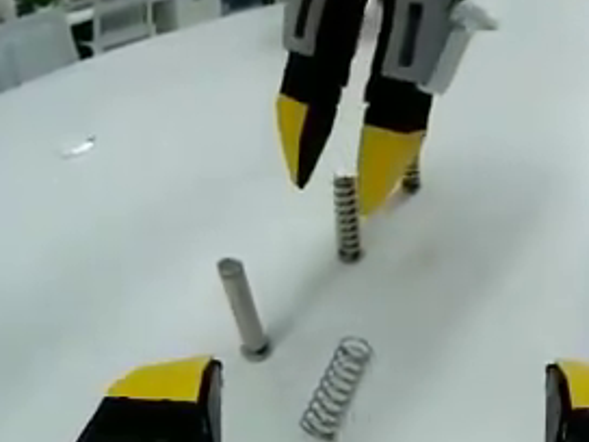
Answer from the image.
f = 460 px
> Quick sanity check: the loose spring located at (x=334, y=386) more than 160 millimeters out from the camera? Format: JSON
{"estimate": true}
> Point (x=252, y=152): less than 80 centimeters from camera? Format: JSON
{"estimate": true}
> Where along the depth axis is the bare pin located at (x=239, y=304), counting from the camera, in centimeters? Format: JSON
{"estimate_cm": 21.1}
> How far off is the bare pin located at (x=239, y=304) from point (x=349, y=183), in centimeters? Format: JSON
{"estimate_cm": 9.6}
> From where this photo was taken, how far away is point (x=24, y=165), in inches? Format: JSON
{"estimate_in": 19.9}
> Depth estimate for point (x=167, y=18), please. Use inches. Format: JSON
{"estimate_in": 116.9}
